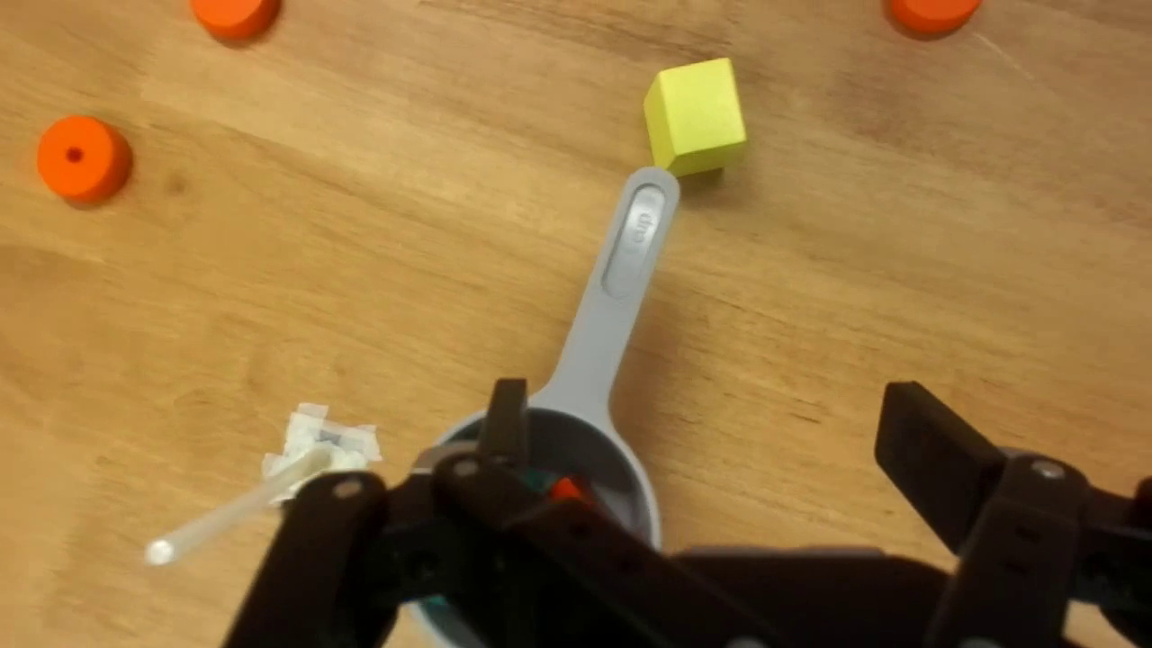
the yellow cube-like block aperture needed: 3.8 centimeters
